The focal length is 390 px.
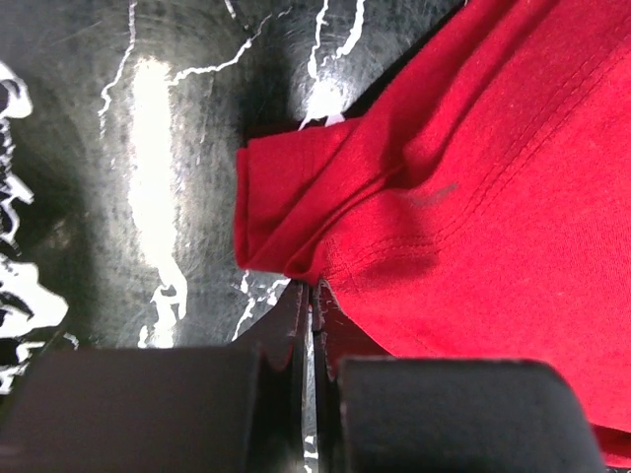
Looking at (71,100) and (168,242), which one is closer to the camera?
(71,100)

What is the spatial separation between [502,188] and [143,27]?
0.416 feet

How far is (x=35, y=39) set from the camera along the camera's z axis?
10.7cm

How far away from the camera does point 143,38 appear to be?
11.0cm

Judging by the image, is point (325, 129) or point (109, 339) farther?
point (109, 339)

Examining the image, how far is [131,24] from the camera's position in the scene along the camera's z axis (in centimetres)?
10.8

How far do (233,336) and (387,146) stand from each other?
4.14 inches

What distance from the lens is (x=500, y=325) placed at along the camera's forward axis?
0.180m

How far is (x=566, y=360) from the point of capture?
20.0 centimetres

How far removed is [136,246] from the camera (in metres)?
0.142

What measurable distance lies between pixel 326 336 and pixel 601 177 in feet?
0.410

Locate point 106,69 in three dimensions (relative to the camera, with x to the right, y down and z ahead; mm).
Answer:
(-62, -51, 113)

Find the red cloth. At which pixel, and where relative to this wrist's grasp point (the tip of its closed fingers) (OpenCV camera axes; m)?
(473, 177), offset (0.057, -0.041, -0.015)

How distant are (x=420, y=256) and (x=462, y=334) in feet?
0.190

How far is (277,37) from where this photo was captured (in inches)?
4.55

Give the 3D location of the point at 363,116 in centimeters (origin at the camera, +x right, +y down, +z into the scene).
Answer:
(1.6, -4.2, 12.9)

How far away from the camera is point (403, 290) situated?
153mm
